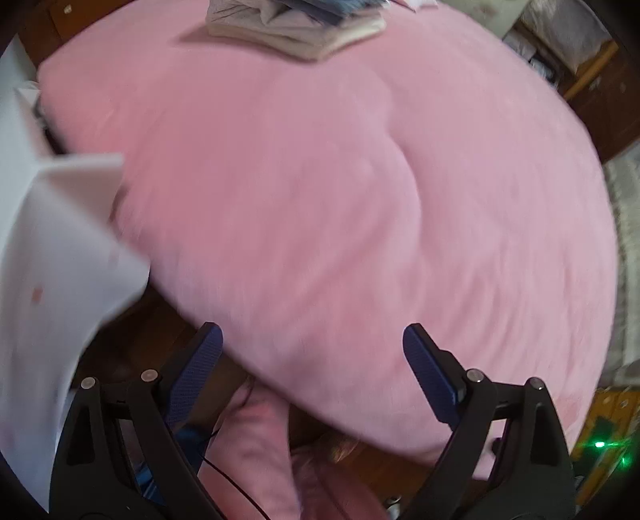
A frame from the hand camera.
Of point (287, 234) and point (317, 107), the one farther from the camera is point (317, 107).
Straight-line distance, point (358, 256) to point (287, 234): 3.1 inches.
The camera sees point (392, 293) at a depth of 10.2 inches.
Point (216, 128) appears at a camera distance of 10.6 inches.
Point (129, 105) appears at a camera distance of 10.2 inches.
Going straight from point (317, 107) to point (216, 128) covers 5.5 inches.
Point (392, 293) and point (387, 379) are 3.8 inches apart.
